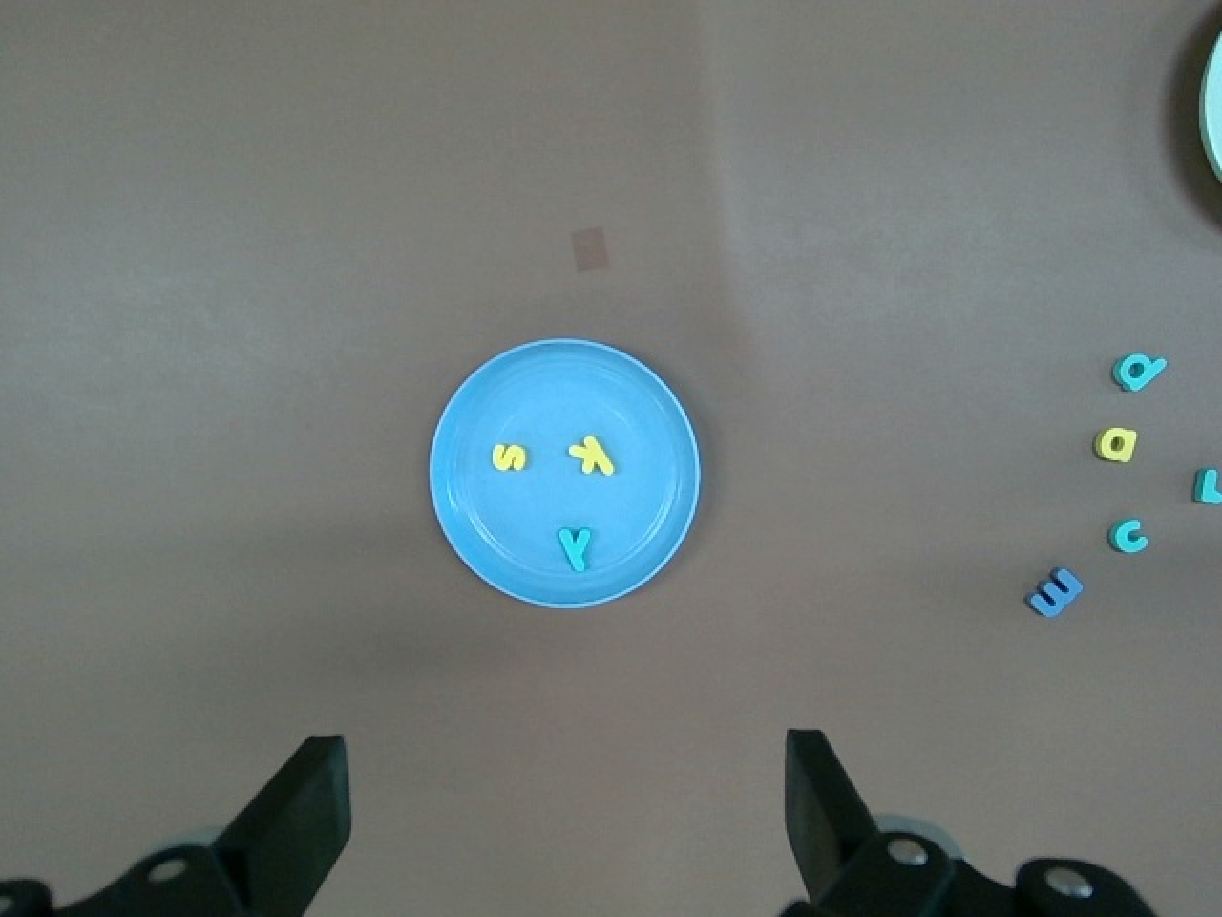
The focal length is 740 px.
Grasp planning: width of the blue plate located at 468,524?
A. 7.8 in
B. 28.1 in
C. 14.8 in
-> A
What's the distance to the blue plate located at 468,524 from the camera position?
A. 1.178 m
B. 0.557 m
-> B
